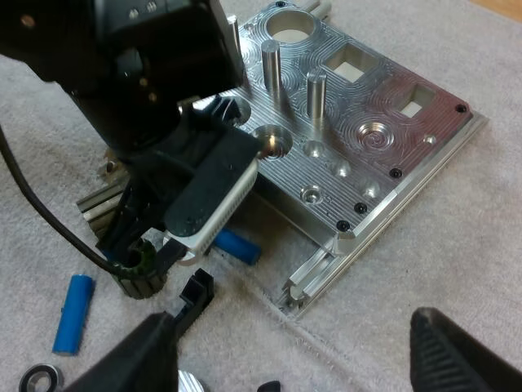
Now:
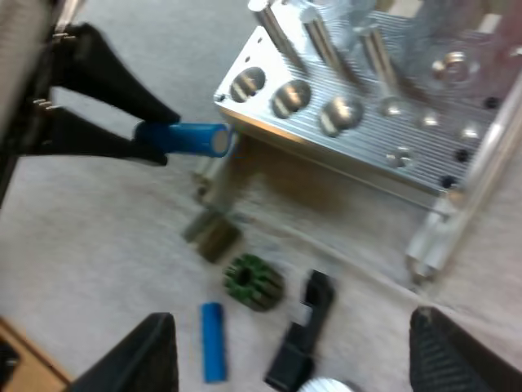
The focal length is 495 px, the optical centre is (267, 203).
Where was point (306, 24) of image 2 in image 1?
[264, 53]
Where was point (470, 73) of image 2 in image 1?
[385, 144]
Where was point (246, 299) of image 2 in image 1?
[127, 279]
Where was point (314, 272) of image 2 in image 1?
[202, 272]
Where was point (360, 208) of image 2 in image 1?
[259, 229]
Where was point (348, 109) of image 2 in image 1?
[279, 139]
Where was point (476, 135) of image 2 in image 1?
[377, 195]
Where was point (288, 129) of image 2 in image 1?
hidden
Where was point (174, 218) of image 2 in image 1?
[69, 184]
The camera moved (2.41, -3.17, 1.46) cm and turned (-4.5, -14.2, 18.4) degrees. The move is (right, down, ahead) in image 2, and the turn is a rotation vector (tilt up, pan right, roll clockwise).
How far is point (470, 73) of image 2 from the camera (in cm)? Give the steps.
In image 1: (385, 144)
Lens distortion: small
With the camera's turn undone = (385, 144) rotated by (4.5, 14.2, -18.4) degrees = (492, 38)
Parallax in y = 38 − 73 = -35 px
Pixels from centre = 38 − 203 = -165 px
Depth = (focal length × move down − pixels from centre × move ahead) / parallax = (495 × (-3.17) − (-165) × 1.46) / (-35) = (-1569.15 − (-240.9)) / (-35) = -1328.25 / (-35) = 38.0 cm
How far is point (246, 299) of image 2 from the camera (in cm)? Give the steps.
In image 1: (127, 279)
Lens distortion: small
With the camera's turn undone = (127, 279) rotated by (4.5, 14.2, -18.4) degrees = (275, 258)
Parallax in y = 258 − 299 = -41 px
Pixels from centre = 258 − 203 = 55 px
Depth = (focal length × move down − pixels from centre × move ahead) / parallax = (495 × (-3.17) − 55 × 1.46) / (-41) = (-1569.15 − 80.3) / (-41) = -1649.45 / (-41) = 40.2 cm
